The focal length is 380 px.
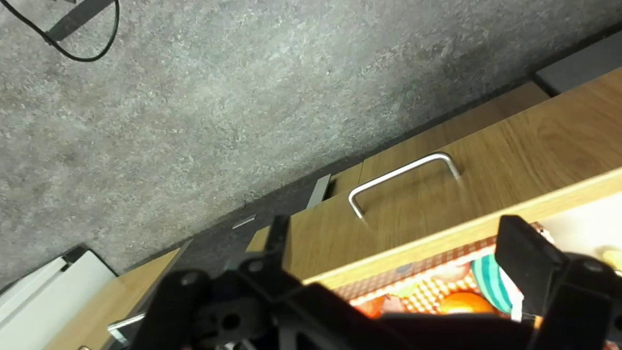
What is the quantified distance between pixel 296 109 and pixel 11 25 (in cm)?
99.3

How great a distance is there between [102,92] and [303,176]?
757mm

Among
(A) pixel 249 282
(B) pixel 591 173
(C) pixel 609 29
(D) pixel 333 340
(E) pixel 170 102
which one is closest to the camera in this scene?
(D) pixel 333 340

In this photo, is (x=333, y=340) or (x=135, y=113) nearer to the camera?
(x=333, y=340)

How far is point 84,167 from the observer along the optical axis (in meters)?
1.53

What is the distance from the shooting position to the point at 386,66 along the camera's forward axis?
3.596 feet

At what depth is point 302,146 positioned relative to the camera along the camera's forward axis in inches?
49.82

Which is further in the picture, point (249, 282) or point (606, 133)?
point (606, 133)

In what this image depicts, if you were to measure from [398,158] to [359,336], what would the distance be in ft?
3.01

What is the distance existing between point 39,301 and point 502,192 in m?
1.80

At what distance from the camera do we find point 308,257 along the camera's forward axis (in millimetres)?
375

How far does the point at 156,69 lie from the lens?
125.6 cm

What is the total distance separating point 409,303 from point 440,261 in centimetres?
20.2

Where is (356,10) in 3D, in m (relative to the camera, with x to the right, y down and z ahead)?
(0.123, -0.449, 1.044)

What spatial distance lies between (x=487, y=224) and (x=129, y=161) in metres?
1.44

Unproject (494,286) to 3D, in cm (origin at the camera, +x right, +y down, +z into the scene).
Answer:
(19.3, 11.8, 39.9)

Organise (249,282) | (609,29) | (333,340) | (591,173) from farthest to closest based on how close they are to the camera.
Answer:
(609,29) > (591,173) > (249,282) > (333,340)

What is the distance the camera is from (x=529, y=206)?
26.7cm

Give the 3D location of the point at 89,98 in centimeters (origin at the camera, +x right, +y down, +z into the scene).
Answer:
(-78.1, -27.1, 136.7)

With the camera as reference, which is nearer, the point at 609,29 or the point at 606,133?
the point at 606,133

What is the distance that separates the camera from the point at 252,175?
1.36 metres

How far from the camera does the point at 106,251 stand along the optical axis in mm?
1732

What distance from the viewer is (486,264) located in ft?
1.30
